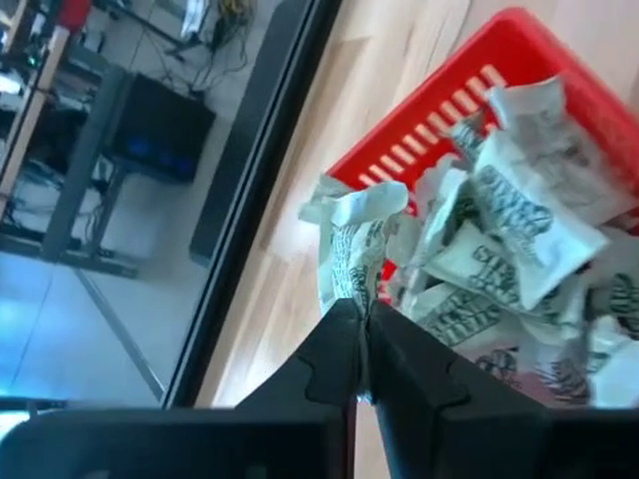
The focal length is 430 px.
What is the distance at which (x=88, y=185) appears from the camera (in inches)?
100.25

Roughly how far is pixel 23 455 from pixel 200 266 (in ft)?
7.438

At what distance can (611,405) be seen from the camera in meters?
0.094

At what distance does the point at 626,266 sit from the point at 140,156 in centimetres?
251.1

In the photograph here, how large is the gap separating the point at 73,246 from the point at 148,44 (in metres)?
1.606

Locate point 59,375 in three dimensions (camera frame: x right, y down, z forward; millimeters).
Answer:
(-2000, 1050, 3295)

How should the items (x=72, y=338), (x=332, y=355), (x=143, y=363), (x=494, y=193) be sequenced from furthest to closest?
(x=72, y=338)
(x=143, y=363)
(x=494, y=193)
(x=332, y=355)

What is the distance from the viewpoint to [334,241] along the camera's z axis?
117mm

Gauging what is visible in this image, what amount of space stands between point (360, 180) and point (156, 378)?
92.44 inches

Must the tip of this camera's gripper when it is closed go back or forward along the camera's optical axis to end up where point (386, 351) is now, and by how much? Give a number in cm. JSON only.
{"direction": "back", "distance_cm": 2.7}

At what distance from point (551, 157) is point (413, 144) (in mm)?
63

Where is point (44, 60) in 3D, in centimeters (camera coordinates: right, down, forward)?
(-146.9, -95.7, 230.2)

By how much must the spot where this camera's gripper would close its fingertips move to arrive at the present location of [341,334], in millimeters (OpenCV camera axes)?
(-7, -1, -25)

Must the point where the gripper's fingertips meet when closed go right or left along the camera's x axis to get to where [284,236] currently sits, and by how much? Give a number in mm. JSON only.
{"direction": "left", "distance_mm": 37}

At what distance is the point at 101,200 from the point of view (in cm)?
275.5

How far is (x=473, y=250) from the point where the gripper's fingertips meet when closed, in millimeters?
59

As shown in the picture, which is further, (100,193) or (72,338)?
(72,338)

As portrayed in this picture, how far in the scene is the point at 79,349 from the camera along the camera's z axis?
320.7cm

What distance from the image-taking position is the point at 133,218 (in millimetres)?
3097

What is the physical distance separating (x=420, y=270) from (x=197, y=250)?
2.224 m

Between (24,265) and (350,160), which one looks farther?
(24,265)

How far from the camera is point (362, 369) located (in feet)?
0.306

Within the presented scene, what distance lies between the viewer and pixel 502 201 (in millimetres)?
139

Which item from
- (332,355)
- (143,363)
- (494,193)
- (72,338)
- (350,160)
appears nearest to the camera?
(332,355)

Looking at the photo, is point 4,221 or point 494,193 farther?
point 4,221

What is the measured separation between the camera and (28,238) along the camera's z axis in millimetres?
2615

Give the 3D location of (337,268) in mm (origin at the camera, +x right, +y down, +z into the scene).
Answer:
(5, 8, 114)
